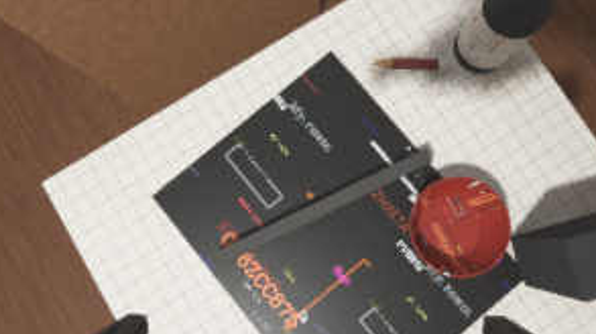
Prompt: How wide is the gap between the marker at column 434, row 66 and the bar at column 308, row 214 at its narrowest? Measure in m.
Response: 0.091m

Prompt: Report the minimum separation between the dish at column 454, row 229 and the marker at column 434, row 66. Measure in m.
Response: 0.125m

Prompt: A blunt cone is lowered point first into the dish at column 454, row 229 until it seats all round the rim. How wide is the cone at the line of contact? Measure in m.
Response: 0.096m

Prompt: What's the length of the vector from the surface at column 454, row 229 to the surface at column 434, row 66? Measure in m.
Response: 0.177m

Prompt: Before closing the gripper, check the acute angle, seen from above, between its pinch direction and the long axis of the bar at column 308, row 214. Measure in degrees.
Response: 26°

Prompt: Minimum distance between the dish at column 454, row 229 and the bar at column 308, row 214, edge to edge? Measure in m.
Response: 0.023m

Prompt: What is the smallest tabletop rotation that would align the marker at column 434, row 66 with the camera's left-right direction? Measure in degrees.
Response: 3°

